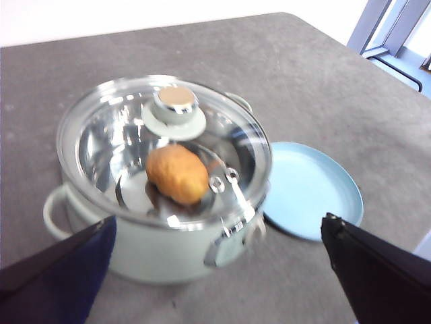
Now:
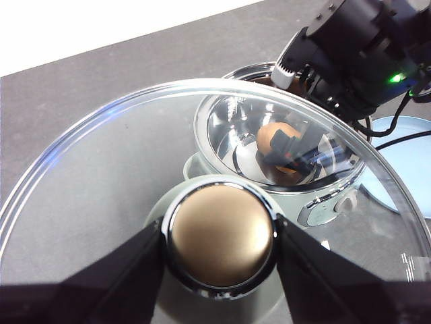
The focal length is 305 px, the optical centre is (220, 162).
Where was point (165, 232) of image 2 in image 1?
moved
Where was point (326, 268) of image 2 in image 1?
on the gripper
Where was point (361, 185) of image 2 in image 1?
[263, 211]
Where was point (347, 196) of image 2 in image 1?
[256, 223]
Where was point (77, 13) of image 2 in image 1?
out of view
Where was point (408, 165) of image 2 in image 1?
[298, 189]
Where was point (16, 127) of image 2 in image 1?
out of view
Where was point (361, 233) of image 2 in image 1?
[267, 265]
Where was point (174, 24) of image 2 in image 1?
[32, 41]
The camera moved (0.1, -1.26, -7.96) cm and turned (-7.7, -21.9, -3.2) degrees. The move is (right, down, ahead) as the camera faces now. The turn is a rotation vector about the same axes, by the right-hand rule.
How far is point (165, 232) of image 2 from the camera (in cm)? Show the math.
In image 1: it moved, so can't triangulate
Depth: about 11.4 cm
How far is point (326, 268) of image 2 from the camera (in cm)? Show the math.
In image 1: it moves with the camera, so can't triangulate
Depth: about 8.5 cm
